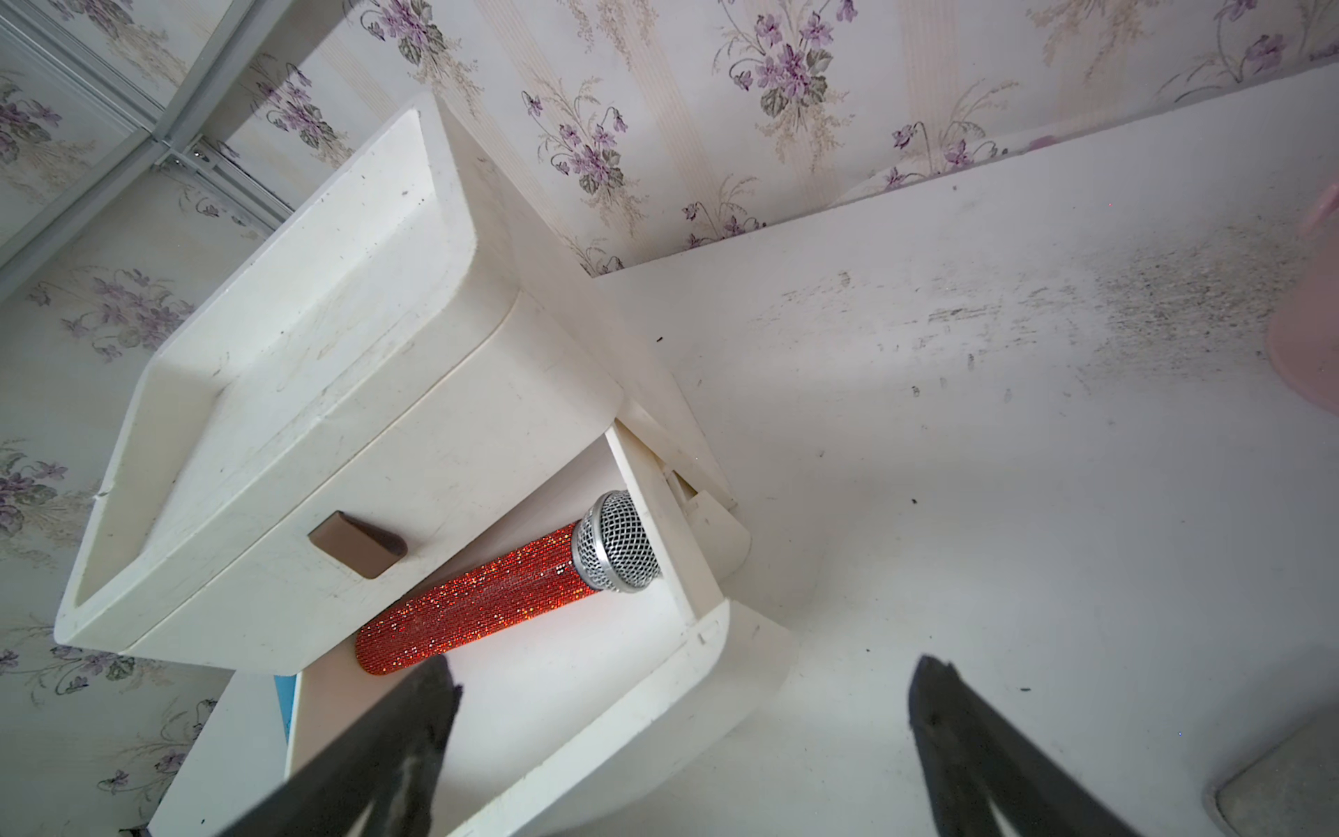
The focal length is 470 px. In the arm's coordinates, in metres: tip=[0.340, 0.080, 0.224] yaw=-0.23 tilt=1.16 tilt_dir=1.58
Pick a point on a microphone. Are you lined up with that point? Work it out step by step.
Microphone: pixel (593, 556)
Where the gripper would land if lowered straight down: (876, 751)
Gap right in the picture ≈ -0.098 m
Gap up in the picture ≈ 0.073 m
Picture right, in the arm's axes = (cos(yaw), sin(yaw)) = (cos(-0.23), sin(-0.23)) = (0.974, -0.228)
Picture up, in the arm's axes = (-sin(yaw), cos(yaw)) = (0.228, 0.974)
Move = gap right * picture right + gap up * picture up = -0.098 * (0.974, -0.228) + 0.073 * (0.228, 0.974) = (-0.079, 0.093) m
Target = tip + move = (0.340, 0.080) + (-0.079, 0.093) = (0.261, 0.173) m
Length of the move = sqrt((-0.079)^2 + 0.093^2) = 0.122 m
Lined up (within 0.02 m)? 0.122 >= 0.02, so no
